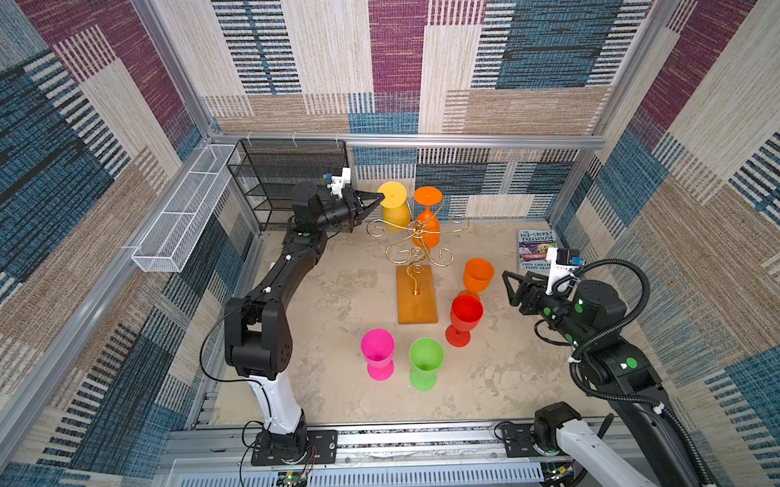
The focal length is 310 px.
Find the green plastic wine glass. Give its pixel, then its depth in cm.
(427, 355), 81.1 cm
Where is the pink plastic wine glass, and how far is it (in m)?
(378, 345), 0.811 m
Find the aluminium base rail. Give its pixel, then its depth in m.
(460, 456), 0.742 m
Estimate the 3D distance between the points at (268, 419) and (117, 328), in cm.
36.6
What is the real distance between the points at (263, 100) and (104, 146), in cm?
40.7
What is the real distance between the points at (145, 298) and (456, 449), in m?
0.81
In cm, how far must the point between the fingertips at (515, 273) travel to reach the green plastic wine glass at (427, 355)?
31.5
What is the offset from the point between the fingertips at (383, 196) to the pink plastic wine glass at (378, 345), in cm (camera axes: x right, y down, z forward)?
-1.5, 38.7, 2.9
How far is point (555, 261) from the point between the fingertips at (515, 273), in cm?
11.5
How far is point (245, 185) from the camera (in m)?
1.12
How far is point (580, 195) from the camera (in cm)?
110.1
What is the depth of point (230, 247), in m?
1.08
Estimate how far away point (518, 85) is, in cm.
86.9
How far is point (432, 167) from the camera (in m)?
1.09
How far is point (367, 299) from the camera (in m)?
1.02
